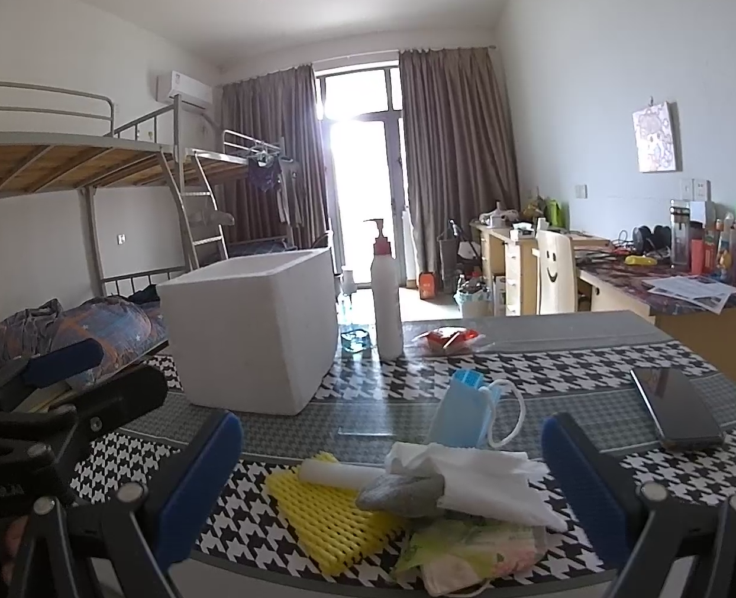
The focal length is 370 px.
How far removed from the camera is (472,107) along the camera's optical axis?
3.411 meters

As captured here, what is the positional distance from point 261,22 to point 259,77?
83.8 centimetres

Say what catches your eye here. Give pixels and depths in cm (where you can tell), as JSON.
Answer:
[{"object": "white tissue", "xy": [485, 479], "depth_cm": 19.1}, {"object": "blue face mask", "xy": [464, 411], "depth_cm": 25.7}, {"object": "yellow foam net", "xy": [325, 517]}, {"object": "crumpled floral mask", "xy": [467, 556], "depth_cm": 16.1}, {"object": "pump bottle", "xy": [387, 299], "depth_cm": 48.9}, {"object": "phone", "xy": [677, 408], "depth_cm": 25.4}]

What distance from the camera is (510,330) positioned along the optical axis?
56.1 centimetres

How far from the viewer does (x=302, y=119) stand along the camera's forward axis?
12.094 feet

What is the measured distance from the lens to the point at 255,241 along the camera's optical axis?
4001mm

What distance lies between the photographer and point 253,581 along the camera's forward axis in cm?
17.4

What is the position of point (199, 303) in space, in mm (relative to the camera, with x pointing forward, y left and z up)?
(366, 184, -4)

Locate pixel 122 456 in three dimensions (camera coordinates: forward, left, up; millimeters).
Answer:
(303, 273, -168)

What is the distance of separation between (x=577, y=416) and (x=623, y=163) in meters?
1.739

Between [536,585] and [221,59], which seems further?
[221,59]

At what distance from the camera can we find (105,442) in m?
0.328

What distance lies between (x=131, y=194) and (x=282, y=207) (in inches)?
60.69

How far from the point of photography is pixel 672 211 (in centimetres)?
85.5

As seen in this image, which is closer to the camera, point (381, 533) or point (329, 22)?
point (381, 533)

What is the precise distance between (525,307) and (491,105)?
2.669m

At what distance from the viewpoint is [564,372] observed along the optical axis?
40.2 cm

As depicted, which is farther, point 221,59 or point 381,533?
point 221,59
